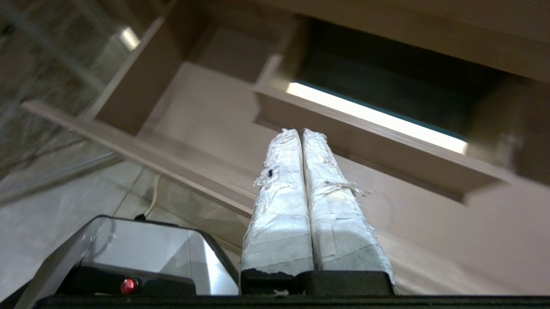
- distant one of the spot at (514, 281), the spot at (236, 45): The spot at (236, 45)
- the spot at (519, 222) observed depth: 41 centimetres
- estimated 3D distance, the spot at (514, 281) to the spot at (421, 62): 38 centimetres
- farthest of the spot at (532, 220) and the spot at (421, 62): The spot at (421, 62)
- nearer to lens (the spot at (48, 40) / the spot at (95, 174)): The spot at (95, 174)
- real distance the spot at (48, 40) to the spot at (236, 45): 78 centimetres
- measured distance the spot at (95, 174) to the spot at (532, 220): 95 centimetres
